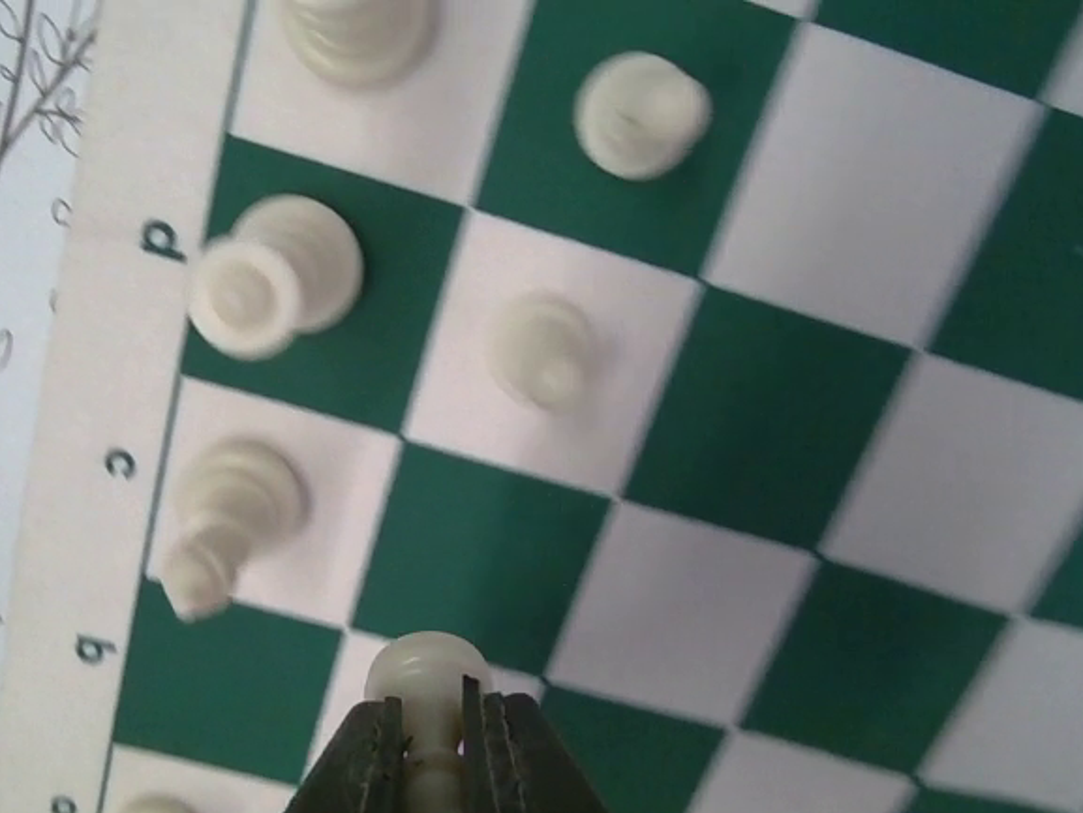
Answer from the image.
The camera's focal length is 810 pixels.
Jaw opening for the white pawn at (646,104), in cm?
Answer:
I'd put it at 1.7cm.
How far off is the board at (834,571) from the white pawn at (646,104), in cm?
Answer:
Roughly 8.4cm in a straight line.
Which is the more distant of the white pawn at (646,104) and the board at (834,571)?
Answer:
The board is further.
